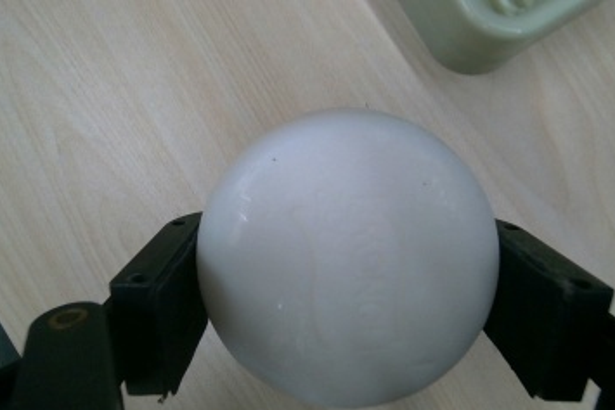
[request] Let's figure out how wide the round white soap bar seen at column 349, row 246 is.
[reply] 6.1 cm
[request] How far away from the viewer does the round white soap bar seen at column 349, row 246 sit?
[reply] 7.0 cm
